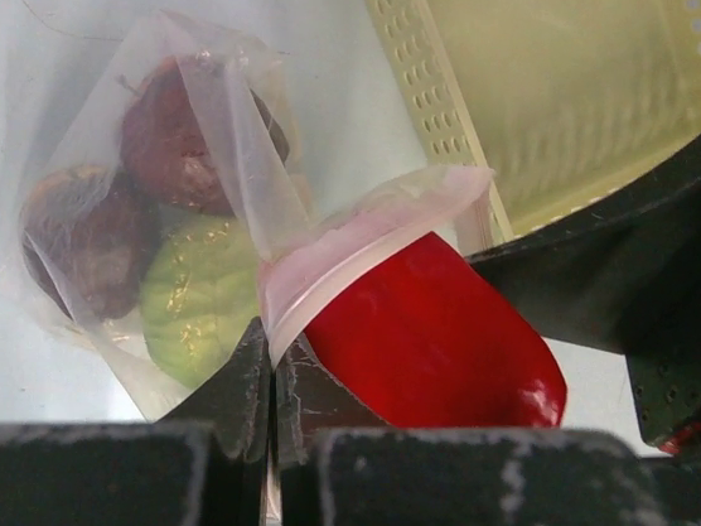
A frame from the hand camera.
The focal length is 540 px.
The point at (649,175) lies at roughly 0.18 m from the camera.
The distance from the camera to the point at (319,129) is 0.34 m.
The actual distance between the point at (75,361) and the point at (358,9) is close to 0.28 m.
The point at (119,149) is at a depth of 0.30 m.
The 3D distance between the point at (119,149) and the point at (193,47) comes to 0.07 m.
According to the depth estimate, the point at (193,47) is 0.31 m from the camera.
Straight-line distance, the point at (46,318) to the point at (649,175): 0.32 m.
